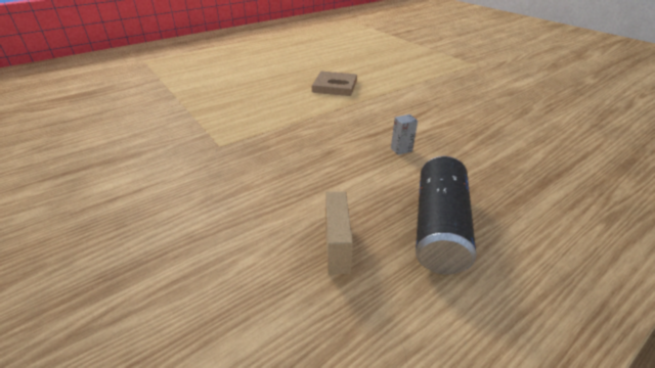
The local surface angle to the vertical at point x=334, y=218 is 90 deg.
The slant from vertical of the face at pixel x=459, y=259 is 0 deg.
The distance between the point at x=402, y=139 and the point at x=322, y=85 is 9 inches.
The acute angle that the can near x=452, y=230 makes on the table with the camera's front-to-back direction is 13 deg.
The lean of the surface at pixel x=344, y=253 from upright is 0 deg.
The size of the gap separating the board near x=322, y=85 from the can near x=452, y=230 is 11 inches.
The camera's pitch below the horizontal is 38 deg.
